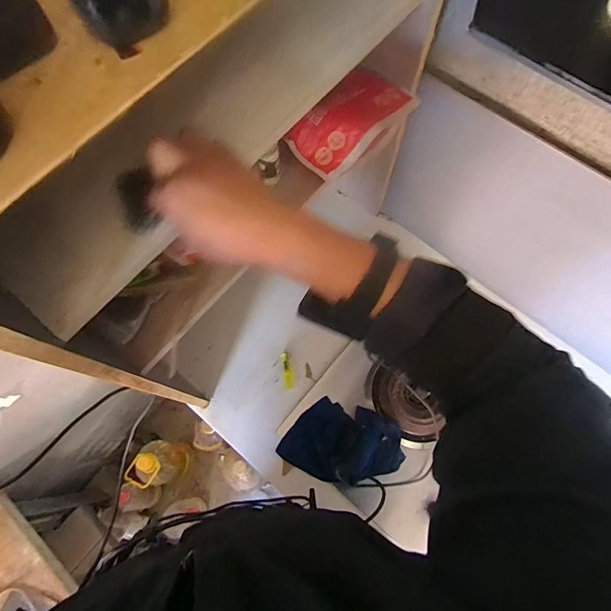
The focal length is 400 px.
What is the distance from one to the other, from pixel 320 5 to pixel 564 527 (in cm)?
55.9

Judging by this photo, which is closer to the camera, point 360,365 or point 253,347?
point 253,347

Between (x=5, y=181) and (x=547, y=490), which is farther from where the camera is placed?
(x=547, y=490)

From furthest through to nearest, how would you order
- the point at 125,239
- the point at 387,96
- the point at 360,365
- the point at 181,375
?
the point at 360,365 → the point at 181,375 → the point at 387,96 → the point at 125,239

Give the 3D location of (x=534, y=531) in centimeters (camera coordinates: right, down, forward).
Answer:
(13.7, 13.5, 23.6)

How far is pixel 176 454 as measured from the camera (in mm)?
1529

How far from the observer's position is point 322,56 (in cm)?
45.5

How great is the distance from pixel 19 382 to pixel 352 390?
808 mm

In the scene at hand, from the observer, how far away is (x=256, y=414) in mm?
831

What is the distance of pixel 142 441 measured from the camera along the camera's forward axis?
1.519 metres

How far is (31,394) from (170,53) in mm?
962

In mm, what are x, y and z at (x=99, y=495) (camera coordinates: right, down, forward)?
(-759, 699, 1454)

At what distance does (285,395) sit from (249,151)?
1.815 ft

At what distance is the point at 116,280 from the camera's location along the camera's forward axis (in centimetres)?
38.5

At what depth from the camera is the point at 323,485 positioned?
793 millimetres

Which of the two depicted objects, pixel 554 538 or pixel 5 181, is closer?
pixel 5 181

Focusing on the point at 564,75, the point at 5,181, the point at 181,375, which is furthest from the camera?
the point at 181,375

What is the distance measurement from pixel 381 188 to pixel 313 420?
0.531 meters

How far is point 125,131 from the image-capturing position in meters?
0.419

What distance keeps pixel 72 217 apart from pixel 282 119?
242mm

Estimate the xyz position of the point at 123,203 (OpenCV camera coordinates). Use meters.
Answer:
(-0.178, -0.100, 0.387)

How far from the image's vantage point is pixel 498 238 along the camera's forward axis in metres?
0.999

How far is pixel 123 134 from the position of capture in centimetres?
41.8
